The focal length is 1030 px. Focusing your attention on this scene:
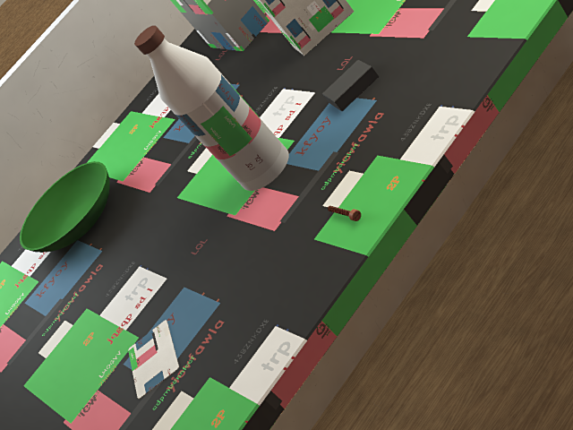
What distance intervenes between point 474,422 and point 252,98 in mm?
775

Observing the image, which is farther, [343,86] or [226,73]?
[226,73]

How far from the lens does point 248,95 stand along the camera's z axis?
134.8 centimetres

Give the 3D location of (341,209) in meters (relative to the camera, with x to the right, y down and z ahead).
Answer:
(0.056, -0.006, 1.040)

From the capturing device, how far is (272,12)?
128.6 centimetres

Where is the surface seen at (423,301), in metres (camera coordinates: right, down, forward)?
(0.274, 0.173, 2.065)

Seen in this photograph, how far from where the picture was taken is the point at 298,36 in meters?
1.31

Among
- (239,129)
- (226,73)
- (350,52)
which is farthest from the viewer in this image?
(226,73)

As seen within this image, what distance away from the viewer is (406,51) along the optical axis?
118.2 cm

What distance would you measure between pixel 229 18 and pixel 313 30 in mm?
161

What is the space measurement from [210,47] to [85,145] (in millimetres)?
284

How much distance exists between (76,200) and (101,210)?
0.10m

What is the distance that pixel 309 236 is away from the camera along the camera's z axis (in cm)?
105.7

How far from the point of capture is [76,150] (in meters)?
1.65

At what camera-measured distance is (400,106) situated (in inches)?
43.89

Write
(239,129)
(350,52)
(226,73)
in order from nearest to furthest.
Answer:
(239,129), (350,52), (226,73)

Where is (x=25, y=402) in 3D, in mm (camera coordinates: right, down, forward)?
(-296, 213, 1179)

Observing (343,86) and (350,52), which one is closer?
(343,86)

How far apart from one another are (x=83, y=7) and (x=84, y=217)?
1.458 ft

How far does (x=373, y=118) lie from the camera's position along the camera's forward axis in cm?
113.1

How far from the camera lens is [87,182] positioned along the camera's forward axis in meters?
1.43

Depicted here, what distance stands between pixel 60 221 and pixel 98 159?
12.2 centimetres

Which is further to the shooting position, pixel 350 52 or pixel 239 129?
pixel 350 52
